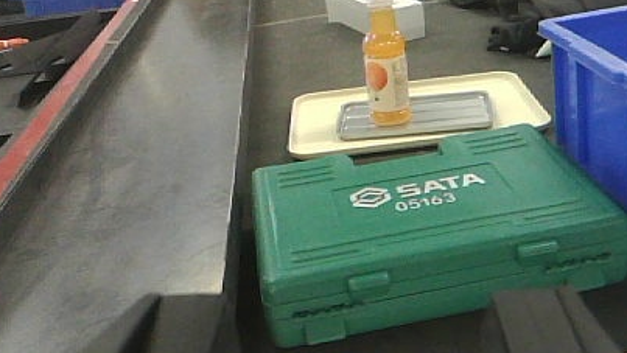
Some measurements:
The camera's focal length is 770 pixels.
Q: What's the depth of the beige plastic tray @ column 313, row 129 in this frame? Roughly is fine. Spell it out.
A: One hundred seventeen centimetres
